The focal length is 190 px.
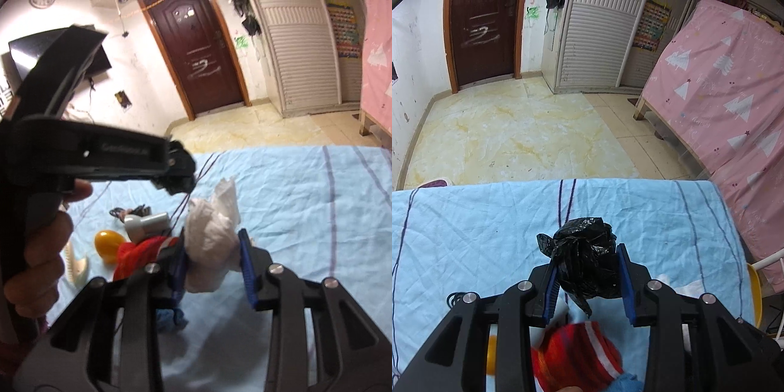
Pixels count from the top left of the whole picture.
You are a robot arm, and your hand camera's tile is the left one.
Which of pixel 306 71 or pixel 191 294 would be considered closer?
pixel 191 294

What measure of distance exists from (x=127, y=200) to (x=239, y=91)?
7.982ft

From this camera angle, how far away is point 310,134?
4.492 ft

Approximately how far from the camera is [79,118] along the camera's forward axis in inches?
41.56

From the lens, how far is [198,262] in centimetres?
9.6

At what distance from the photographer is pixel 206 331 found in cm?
11.4

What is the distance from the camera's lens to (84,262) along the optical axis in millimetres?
200

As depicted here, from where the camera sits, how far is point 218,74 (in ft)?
6.684

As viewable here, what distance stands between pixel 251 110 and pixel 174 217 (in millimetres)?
2299

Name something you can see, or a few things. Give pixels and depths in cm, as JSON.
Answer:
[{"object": "dark brown door", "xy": [200, 53], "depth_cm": 186.6}]

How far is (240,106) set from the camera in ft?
7.436

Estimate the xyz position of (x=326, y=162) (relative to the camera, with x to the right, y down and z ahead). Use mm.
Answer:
(151, -38, 174)

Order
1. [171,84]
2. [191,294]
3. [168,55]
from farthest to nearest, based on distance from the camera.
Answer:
[171,84], [168,55], [191,294]

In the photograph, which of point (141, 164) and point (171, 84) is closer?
point (141, 164)

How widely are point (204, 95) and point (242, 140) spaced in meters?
1.096

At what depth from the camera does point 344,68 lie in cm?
110.9

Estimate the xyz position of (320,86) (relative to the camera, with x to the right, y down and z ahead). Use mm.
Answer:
(1248, -1123, 1336)

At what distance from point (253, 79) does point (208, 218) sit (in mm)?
2486
